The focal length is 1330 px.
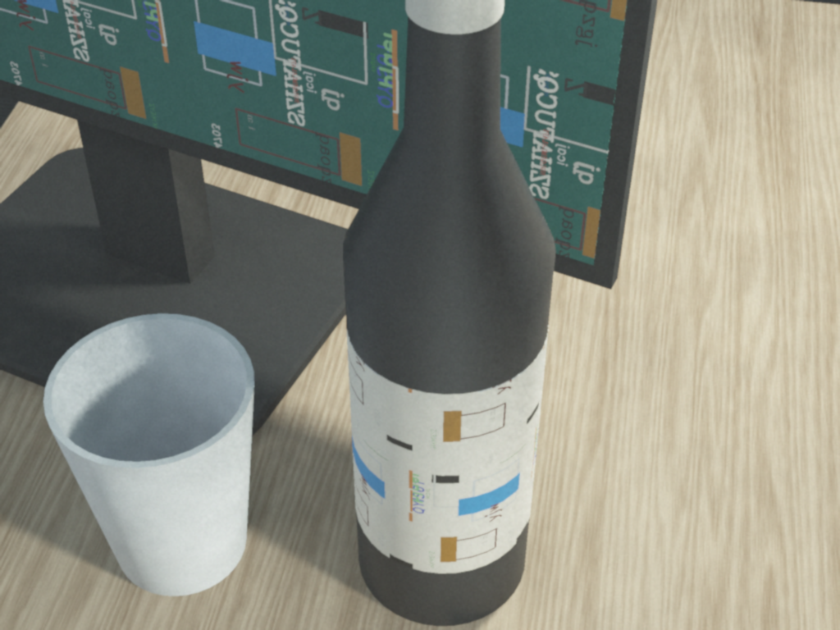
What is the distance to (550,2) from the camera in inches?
19.30

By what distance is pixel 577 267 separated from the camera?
22.46 inches

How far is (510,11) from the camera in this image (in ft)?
1.642

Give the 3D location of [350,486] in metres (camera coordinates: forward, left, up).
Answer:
(0.632, 0.033, -0.082)

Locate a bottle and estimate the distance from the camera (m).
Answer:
[447, 334], 0.452 m

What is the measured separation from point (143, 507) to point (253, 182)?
0.309m

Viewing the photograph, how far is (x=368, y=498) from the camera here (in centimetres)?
54.1

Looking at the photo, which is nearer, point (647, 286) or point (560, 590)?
point (560, 590)

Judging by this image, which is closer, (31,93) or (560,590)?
(560,590)

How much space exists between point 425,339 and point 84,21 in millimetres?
260

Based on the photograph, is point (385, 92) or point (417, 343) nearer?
point (417, 343)

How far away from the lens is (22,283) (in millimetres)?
718

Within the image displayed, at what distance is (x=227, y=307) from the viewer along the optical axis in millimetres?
705

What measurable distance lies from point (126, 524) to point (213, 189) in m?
0.282

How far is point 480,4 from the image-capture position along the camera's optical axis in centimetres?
39.0

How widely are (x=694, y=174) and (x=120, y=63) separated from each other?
0.359m

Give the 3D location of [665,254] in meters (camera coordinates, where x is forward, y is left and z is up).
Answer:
(0.751, -0.139, 0.034)

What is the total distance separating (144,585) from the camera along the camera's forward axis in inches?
23.09
